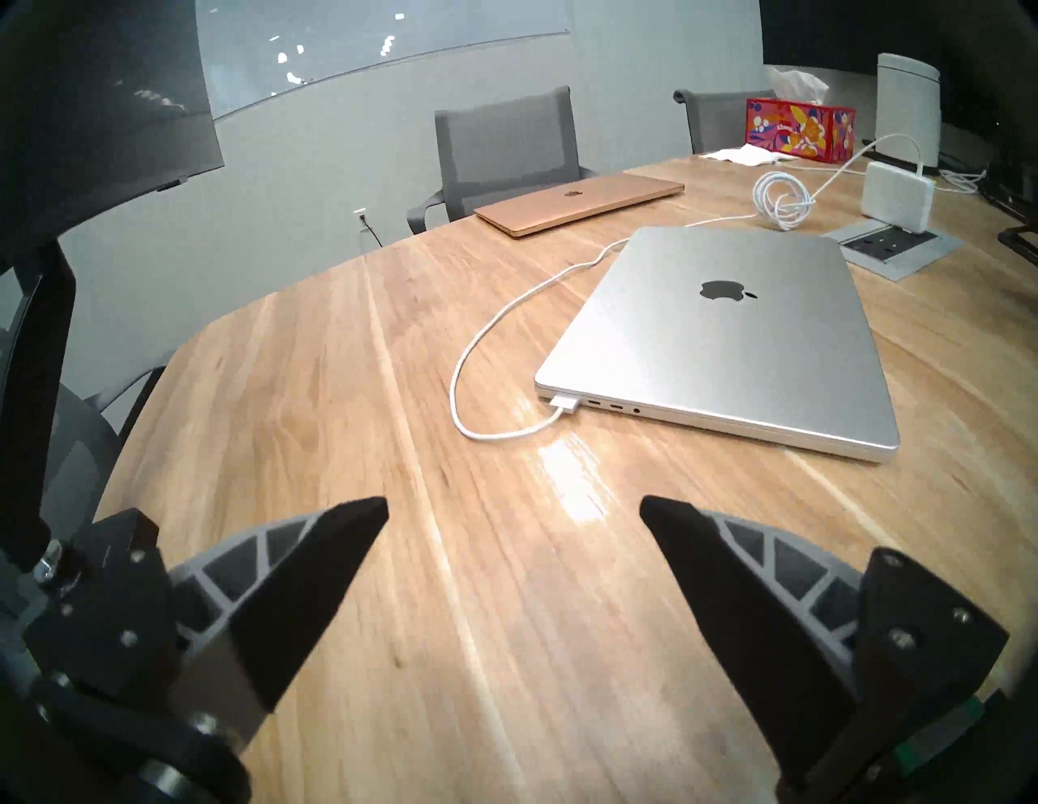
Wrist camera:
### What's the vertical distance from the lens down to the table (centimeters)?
18.5 centimetres

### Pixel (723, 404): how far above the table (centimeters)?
1.6 centimetres

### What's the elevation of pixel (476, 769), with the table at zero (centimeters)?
0.0 centimetres

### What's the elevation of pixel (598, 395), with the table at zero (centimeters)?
1.6 centimetres

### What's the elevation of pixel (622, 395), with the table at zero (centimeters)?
1.7 centimetres

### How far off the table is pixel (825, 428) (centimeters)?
1.6 centimetres

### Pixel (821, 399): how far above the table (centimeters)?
1.7 centimetres

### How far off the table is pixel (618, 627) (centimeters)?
0.0 centimetres

